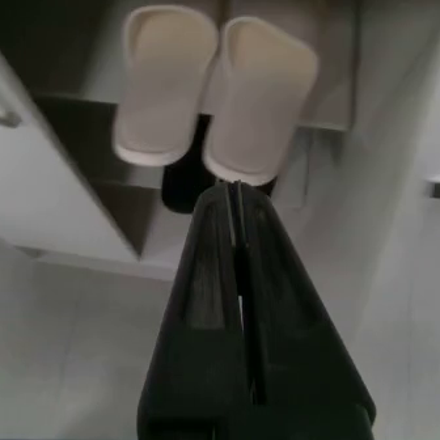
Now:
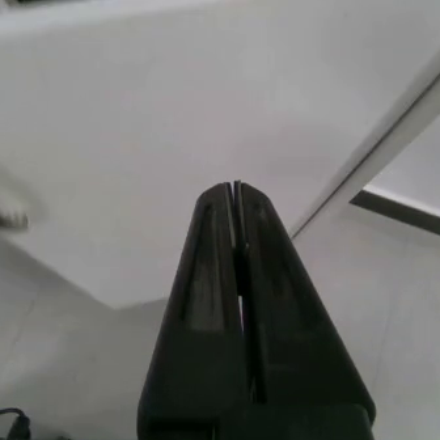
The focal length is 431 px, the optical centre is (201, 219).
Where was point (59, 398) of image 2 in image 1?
[120, 432]
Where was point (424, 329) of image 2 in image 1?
out of view
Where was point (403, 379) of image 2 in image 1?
out of view
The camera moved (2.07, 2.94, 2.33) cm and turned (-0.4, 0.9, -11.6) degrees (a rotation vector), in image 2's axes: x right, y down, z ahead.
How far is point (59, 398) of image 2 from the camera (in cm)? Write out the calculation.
In image 1: (120, 432)
Lens distortion: small
With the camera's turn undone = (120, 432) rotated by (0.4, -0.9, 11.6) degrees = (72, 408)
Disparity in x = 72 − 59 = 13 px
Pixels from centre = 72 − 201 = -129 px
Depth = (focal length × move right − pixels from centre × move ahead) / disparity = (431 × 2.07 − (-129) × 2.33) / 13 = (892.17 − (-300.57)) / 13 = 1192.74 / 13 = 91.7 cm
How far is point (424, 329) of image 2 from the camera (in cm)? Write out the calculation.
In image 1: out of view, so can't triangulate
Depth by eye ≈ 92.4 cm
